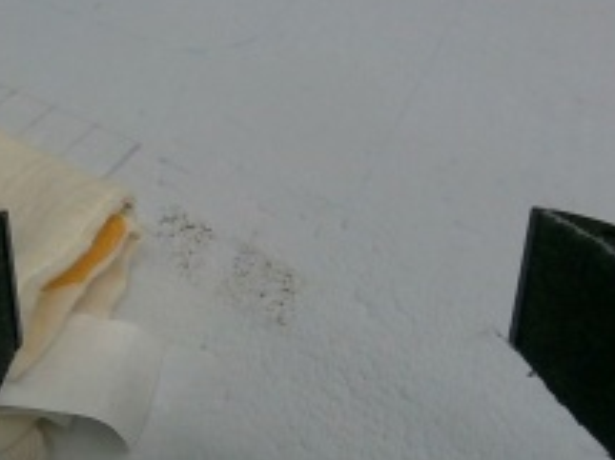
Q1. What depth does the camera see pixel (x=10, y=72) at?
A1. 23.1 cm

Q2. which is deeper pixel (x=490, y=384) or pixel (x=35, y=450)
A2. pixel (x=490, y=384)

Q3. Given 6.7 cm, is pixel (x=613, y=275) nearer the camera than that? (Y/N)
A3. N

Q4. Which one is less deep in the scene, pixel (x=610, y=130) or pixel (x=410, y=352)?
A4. pixel (x=410, y=352)

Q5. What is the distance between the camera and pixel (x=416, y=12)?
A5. 31.0 cm

